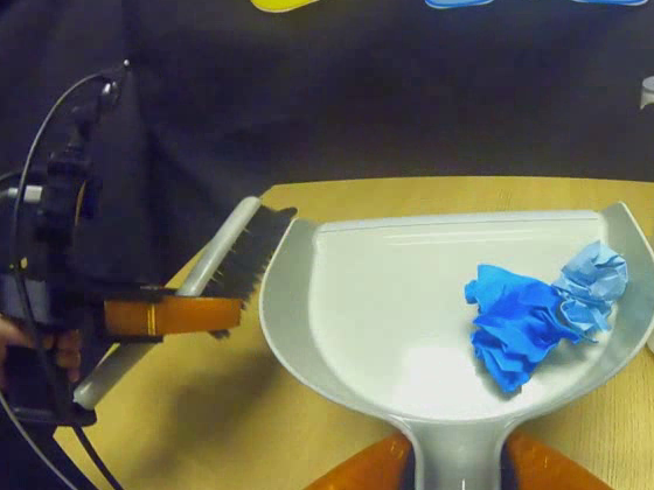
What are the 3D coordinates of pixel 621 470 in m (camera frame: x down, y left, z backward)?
(0.148, -0.162, -0.136)

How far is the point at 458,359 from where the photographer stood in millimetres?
155

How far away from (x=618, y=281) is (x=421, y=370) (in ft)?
0.336

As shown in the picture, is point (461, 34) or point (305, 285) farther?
point (461, 34)

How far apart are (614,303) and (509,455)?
96 mm

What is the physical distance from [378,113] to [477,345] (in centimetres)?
51.8

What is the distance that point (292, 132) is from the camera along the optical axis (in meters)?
0.690

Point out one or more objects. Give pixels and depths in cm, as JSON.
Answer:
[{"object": "paper", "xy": [540, 310], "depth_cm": 14.5}, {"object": "dustpan", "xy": [388, 310], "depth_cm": 18.2}]

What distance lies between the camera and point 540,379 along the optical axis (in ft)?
0.436

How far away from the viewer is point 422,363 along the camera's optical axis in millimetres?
159

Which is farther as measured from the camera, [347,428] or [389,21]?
[389,21]

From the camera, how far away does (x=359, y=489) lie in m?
0.092

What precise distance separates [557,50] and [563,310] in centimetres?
45.7

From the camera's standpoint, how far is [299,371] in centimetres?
14.9

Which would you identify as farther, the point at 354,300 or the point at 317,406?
the point at 317,406

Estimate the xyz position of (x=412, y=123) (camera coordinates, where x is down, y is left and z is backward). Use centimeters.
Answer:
(-21.7, -11.9, -56.0)

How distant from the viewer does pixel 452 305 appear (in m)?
0.173

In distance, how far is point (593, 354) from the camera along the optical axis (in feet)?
0.420
